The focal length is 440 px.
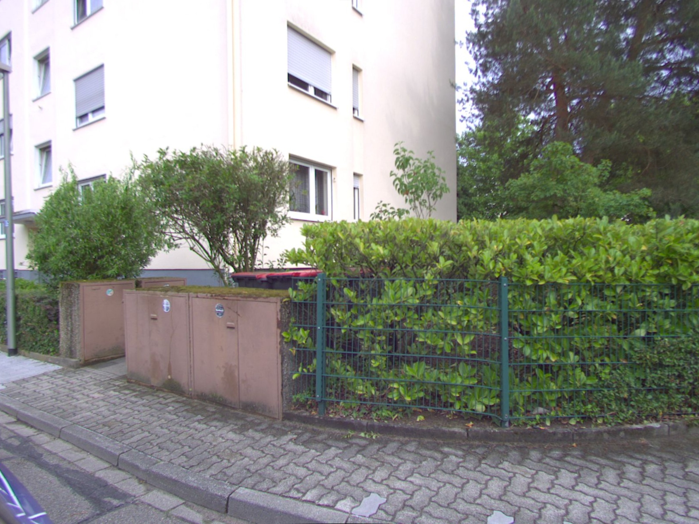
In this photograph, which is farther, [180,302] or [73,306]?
[73,306]

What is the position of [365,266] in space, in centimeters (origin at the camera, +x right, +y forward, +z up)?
(15, 404, -4)

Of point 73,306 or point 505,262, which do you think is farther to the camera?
point 73,306

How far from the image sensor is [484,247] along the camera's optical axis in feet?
11.6

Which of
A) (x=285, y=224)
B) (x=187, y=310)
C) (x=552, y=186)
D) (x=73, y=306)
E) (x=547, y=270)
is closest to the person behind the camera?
(x=547, y=270)

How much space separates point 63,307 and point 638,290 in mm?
6817

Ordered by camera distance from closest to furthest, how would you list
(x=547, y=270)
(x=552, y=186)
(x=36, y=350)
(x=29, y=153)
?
1. (x=547, y=270)
2. (x=36, y=350)
3. (x=552, y=186)
4. (x=29, y=153)

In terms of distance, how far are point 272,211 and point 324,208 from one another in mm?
6192

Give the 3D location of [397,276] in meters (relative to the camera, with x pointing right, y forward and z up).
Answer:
(0.39, 3.53, -0.11)

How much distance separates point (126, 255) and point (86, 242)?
638 mm

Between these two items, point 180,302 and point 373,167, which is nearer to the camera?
point 180,302

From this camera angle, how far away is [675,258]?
343 cm

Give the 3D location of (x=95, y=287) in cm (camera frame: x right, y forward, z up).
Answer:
(-354, 607, -35)

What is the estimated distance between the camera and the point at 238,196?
4704mm

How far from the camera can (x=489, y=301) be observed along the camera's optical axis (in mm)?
3382

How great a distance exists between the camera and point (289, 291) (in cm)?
408

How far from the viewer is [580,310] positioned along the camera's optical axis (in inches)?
131

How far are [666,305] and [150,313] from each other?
4.82 m

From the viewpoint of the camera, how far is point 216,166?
15.5 ft

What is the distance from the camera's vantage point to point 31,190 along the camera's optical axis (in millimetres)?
13987

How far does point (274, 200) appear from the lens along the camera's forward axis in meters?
5.77

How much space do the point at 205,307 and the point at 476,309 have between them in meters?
2.51

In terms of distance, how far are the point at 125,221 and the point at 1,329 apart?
2864mm
